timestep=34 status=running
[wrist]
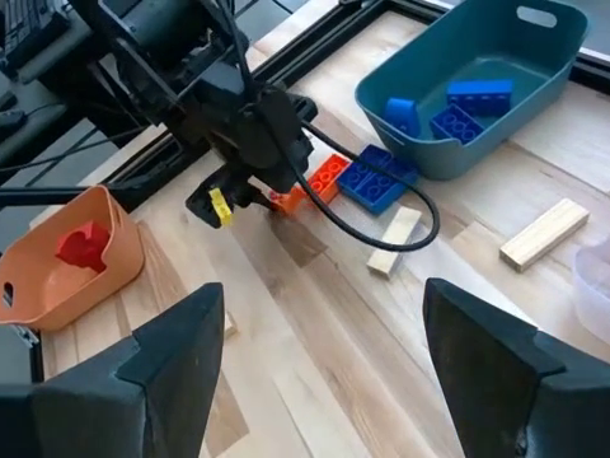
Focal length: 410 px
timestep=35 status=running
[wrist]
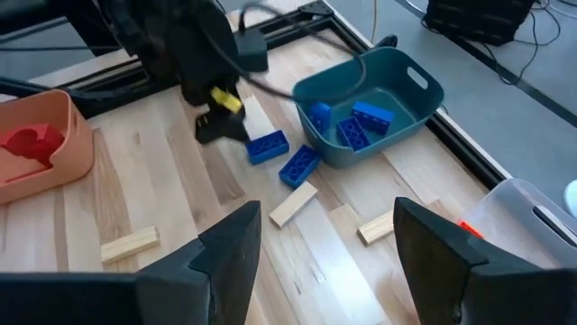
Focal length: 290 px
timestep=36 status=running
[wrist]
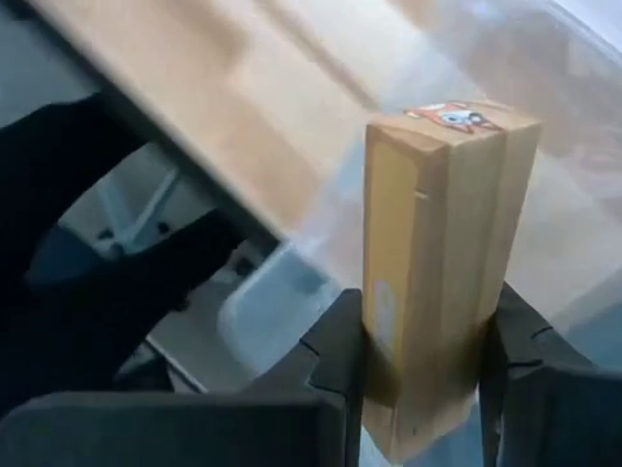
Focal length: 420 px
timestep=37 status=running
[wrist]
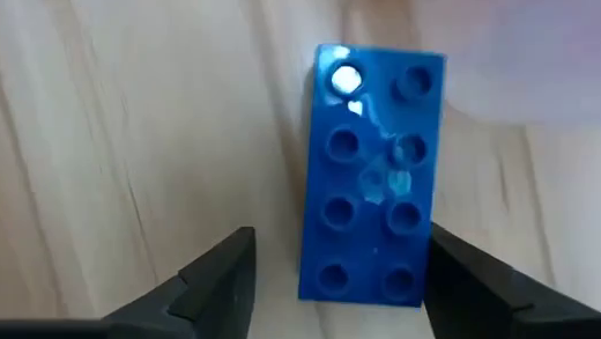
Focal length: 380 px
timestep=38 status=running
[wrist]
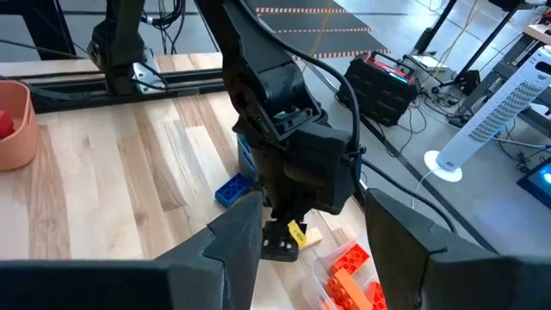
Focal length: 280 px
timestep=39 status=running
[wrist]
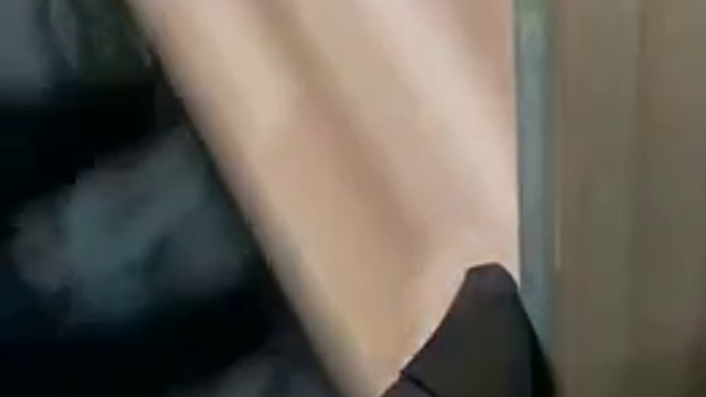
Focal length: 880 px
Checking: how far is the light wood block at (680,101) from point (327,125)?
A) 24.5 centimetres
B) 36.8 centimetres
B) 36.8 centimetres
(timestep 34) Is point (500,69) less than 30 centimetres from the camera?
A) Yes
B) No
B) No
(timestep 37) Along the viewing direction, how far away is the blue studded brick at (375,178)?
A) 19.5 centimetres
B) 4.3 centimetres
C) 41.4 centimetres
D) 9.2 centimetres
D) 9.2 centimetres
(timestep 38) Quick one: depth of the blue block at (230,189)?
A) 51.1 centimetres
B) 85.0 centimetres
A) 51.1 centimetres
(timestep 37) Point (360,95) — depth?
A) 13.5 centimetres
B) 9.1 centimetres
B) 9.1 centimetres
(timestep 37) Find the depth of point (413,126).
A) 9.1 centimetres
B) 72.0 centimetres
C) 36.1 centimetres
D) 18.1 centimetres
A) 9.1 centimetres
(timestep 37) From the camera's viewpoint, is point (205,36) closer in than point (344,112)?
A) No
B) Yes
A) No
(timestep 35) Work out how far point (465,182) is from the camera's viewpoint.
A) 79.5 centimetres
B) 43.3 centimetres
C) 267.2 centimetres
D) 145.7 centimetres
B) 43.3 centimetres
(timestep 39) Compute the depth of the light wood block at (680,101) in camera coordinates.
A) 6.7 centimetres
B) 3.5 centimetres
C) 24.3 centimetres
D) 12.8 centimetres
A) 6.7 centimetres
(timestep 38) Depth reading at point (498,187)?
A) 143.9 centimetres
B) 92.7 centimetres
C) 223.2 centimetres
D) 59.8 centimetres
C) 223.2 centimetres
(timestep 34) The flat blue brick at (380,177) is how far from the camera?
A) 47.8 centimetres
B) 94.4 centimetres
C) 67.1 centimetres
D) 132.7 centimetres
A) 47.8 centimetres
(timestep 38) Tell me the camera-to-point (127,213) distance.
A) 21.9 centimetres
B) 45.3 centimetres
B) 45.3 centimetres
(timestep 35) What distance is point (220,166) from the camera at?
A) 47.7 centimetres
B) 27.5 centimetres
A) 47.7 centimetres
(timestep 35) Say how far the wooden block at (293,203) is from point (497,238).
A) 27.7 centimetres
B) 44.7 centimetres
A) 27.7 centimetres
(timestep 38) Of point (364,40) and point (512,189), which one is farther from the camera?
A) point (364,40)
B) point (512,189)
A) point (364,40)
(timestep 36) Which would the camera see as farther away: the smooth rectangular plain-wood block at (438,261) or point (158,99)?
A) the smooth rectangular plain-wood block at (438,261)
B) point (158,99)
B) point (158,99)
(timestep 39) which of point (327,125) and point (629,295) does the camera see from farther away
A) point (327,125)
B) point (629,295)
A) point (327,125)
